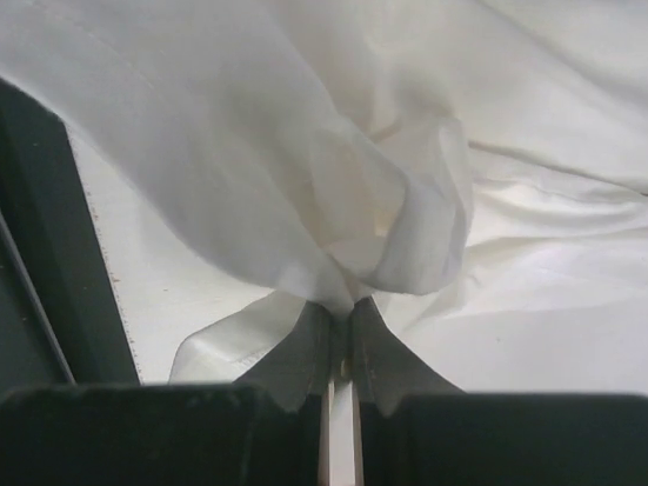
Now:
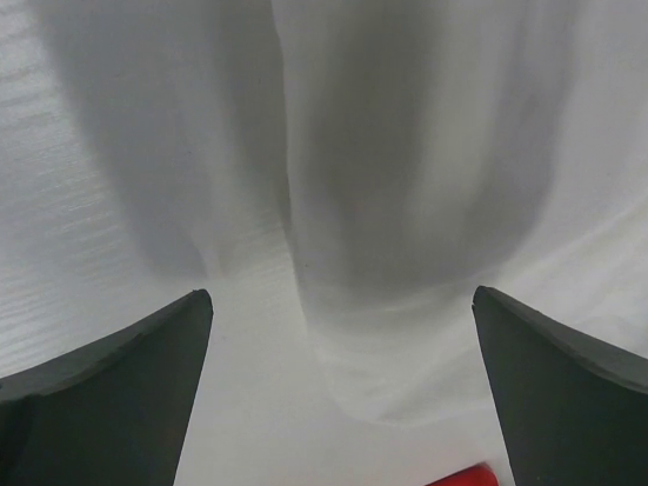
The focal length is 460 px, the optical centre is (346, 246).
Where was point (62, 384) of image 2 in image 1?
on the gripper
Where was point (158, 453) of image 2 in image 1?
on the gripper
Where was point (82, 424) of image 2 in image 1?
on the gripper
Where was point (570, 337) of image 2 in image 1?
on the gripper
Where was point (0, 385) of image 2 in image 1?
on the gripper
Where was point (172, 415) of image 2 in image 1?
on the gripper
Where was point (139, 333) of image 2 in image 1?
on the gripper
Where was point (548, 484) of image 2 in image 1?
on the gripper
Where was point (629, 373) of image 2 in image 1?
on the gripper
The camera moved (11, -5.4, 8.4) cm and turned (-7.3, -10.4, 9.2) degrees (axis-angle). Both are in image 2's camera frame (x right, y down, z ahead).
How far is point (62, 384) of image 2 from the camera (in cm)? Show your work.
Match in image 1: it moves with the camera, so can't triangulate
Estimated depth ≈ 7.7 cm
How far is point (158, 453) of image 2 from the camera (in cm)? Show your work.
Match in image 1: it moves with the camera, so can't triangulate
Estimated depth ≈ 10.8 cm
